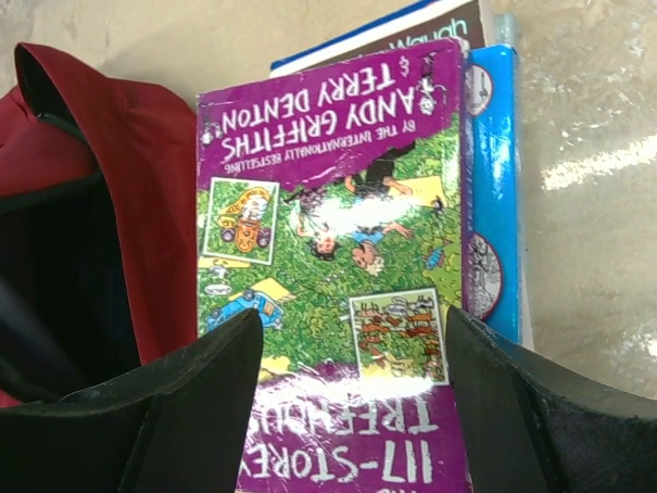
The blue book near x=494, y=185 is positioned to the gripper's right.
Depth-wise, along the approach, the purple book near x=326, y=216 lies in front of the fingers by five centimetres.
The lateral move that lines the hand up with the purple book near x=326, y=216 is one centimetre to the left.
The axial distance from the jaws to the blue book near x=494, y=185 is six centimetres.
